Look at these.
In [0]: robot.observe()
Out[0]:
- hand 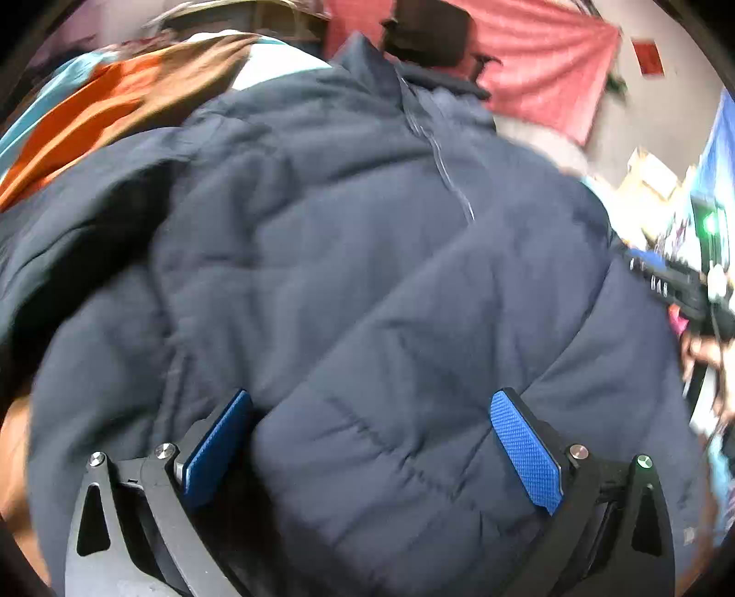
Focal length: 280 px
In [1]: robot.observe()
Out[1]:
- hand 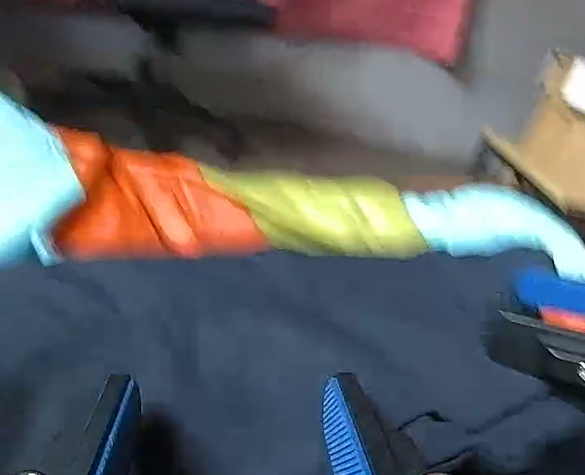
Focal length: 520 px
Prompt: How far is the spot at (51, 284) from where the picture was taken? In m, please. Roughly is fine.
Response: Maybe 0.17 m.

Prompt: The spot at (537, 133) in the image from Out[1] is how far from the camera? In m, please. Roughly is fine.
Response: 1.53 m from the camera.

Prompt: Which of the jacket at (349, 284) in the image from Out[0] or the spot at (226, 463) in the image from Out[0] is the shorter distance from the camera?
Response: Should be the spot at (226, 463) in the image from Out[0].

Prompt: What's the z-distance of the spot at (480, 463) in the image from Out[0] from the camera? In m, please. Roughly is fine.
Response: Roughly 0.10 m.

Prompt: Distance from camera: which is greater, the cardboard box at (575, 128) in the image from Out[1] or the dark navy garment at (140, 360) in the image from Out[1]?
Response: Looks like the cardboard box.

